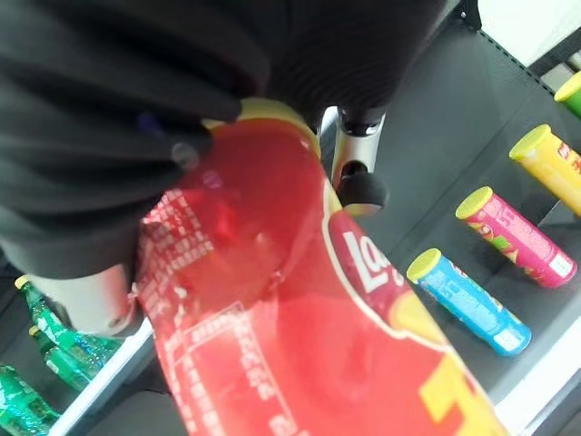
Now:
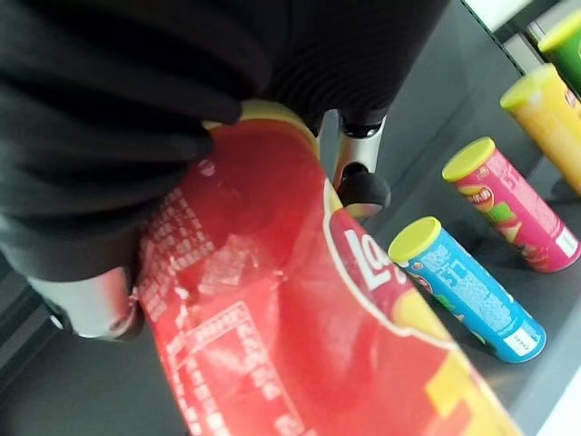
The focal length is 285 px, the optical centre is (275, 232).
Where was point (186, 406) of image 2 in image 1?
on the gripper
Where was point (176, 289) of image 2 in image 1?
moved
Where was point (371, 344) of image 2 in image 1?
moved
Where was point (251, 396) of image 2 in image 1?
moved
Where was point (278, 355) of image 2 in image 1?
moved
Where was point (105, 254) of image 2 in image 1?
on the gripper
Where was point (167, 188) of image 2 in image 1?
on the gripper
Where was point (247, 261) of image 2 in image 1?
moved
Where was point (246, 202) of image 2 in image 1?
moved
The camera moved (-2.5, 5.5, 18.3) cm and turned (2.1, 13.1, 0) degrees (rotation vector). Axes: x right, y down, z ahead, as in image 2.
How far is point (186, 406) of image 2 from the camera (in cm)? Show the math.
In image 1: it moves with the camera, so can't triangulate
Depth by eye ≈ 6.9 cm
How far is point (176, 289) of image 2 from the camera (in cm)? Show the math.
In image 1: it moved, so can't triangulate
Depth by eye ≈ 7.4 cm
